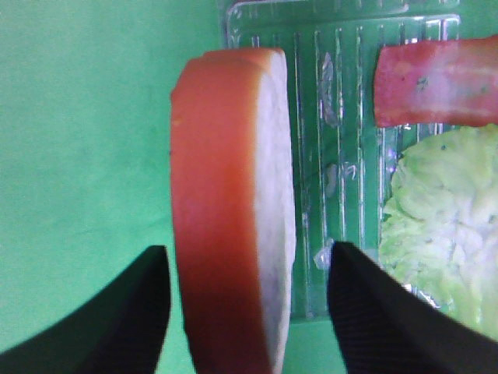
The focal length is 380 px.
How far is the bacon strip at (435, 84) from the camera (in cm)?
20.2
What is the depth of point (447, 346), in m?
0.07
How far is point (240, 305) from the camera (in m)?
0.08
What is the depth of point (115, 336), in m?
0.08
